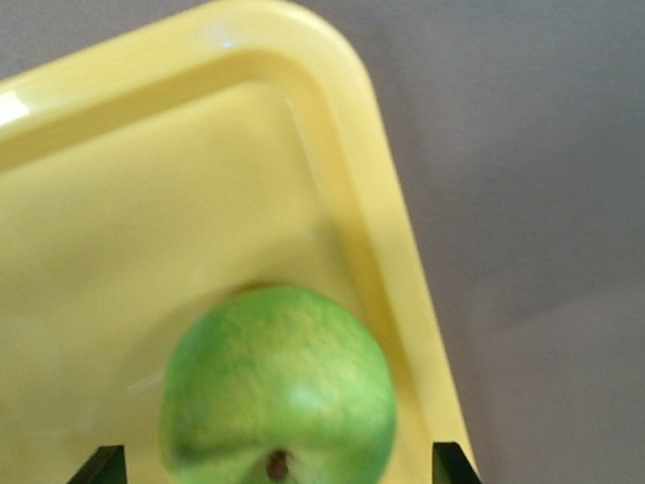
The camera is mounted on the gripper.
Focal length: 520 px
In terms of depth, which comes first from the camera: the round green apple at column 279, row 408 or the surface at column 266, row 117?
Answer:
The round green apple at column 279, row 408
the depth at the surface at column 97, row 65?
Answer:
Roughly 5.5 in
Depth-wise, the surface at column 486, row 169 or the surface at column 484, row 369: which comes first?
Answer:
The surface at column 486, row 169
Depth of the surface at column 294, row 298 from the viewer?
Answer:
Roughly 6.9 in
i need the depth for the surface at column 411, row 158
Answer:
Roughly 7.6 in
